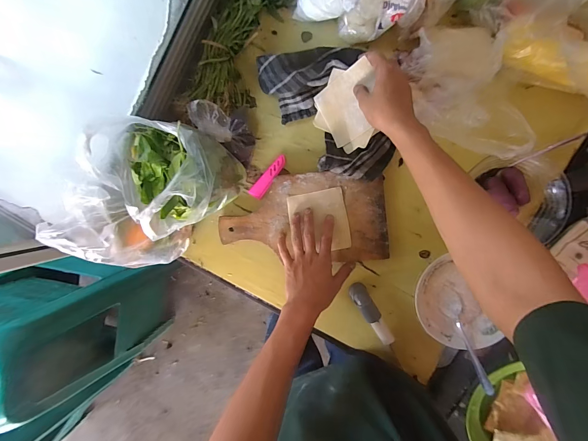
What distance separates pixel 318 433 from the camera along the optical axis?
1.377ft

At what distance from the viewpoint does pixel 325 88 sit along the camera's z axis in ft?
1.75

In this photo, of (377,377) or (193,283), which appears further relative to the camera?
(193,283)

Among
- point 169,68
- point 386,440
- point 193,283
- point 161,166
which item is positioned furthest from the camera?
point 193,283

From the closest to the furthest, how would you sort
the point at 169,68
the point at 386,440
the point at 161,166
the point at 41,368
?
the point at 386,440
the point at 161,166
the point at 169,68
the point at 41,368

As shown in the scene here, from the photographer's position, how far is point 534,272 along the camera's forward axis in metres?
0.28

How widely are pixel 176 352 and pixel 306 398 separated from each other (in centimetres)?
122.8

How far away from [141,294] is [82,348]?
244 millimetres

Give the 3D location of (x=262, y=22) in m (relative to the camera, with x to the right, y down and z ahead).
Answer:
(-0.057, -0.355, 0.554)

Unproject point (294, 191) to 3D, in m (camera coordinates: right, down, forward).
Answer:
(0.001, -0.052, 0.553)

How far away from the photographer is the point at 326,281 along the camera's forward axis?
1.657 feet

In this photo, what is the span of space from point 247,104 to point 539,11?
43.1 centimetres

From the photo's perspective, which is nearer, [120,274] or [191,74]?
[191,74]

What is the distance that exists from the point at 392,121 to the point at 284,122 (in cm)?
21.1

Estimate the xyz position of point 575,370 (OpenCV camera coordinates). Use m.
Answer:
(0.191, 0.101, 0.210)

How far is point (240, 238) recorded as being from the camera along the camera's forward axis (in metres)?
0.57

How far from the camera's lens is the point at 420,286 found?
512 millimetres

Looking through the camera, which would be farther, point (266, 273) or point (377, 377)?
point (266, 273)

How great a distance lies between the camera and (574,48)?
0.36 meters

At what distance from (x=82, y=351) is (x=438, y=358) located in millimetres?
953

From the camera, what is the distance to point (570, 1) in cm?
34.0

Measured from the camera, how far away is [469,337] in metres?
0.52

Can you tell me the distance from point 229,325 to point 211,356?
198 mm
